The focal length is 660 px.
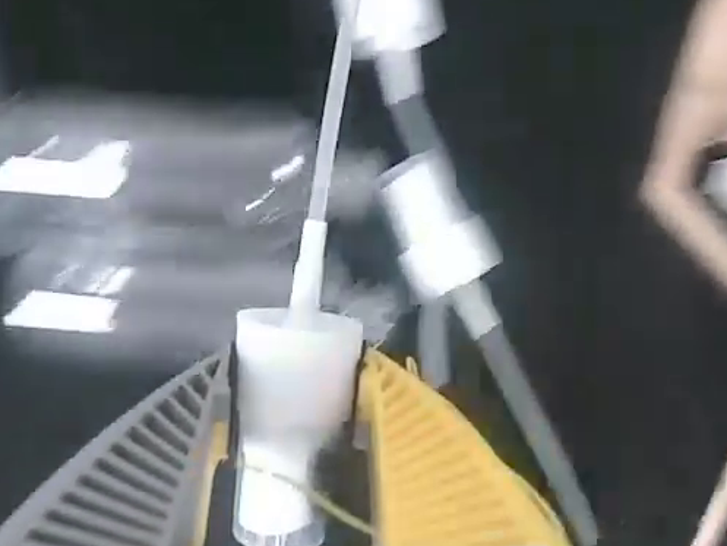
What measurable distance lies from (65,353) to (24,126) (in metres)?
0.085

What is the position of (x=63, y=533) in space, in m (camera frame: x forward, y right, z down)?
(0.082, -0.038, 0.033)

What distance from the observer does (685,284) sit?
0.720ft

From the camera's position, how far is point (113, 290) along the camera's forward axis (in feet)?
0.788

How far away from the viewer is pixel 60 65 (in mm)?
235

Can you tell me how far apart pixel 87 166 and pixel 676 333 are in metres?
0.209

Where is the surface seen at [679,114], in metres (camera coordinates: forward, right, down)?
(0.217, 0.099, -0.050)

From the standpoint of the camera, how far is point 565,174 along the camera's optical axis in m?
0.221

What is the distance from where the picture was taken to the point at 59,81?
0.771 ft

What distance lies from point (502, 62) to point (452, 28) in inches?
0.78

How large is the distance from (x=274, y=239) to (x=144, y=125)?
62mm

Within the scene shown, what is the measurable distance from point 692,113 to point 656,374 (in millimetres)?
83

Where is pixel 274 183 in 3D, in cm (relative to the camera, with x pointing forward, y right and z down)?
(23.0, -3.1, -3.1)

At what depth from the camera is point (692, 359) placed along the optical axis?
0.725 ft

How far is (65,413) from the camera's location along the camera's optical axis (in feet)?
0.809

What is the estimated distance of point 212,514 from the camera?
0.797ft

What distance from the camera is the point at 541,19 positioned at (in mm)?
218

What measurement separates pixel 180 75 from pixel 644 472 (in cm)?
20.6
